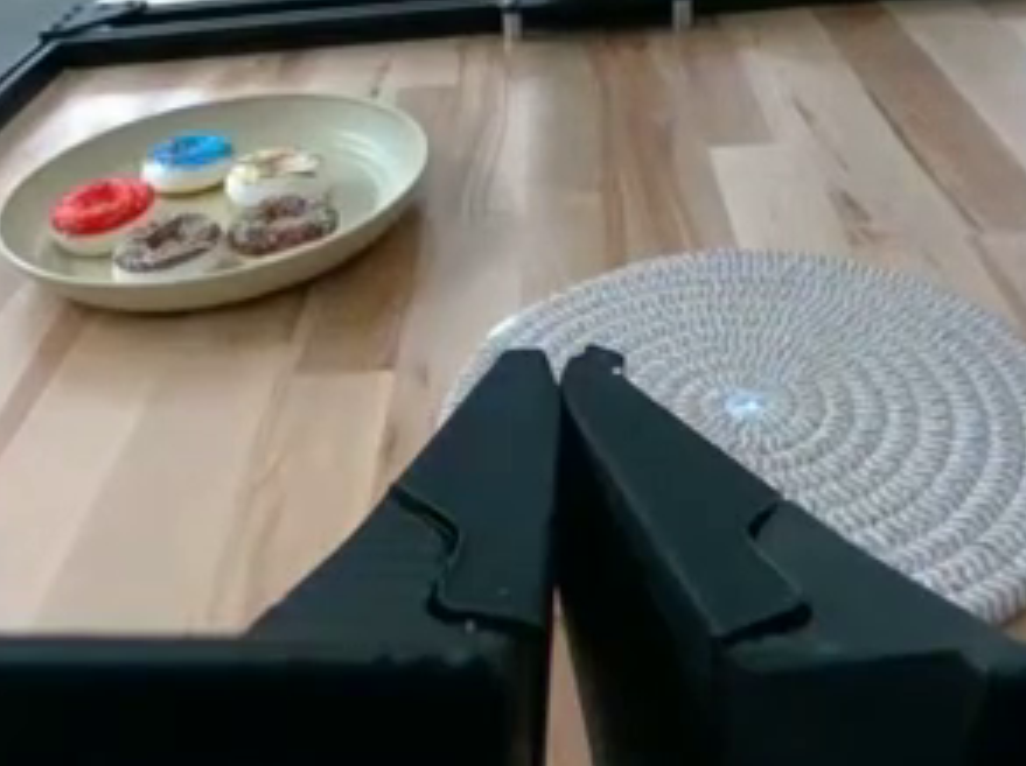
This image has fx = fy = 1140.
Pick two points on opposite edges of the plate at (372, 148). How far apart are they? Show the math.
Actual size ≈ 19.6 cm
Edges: (0, 251), (423, 157)
Apparent size = √((423 - 0)² + (251 - 157)²) = 433 px
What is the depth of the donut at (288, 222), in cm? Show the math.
Actual size ≈ 4.9 cm
Edges: (228, 240), (331, 206)
Apparent size = √((331 - 228)² + (240 - 206)²) = 108 px
Distance from the camera = focal length × actual size / apparent size = 1140 × 4.9 / 108 = 51.7 cm
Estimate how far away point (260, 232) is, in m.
0.500
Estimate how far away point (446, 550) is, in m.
0.066
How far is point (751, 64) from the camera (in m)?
0.664
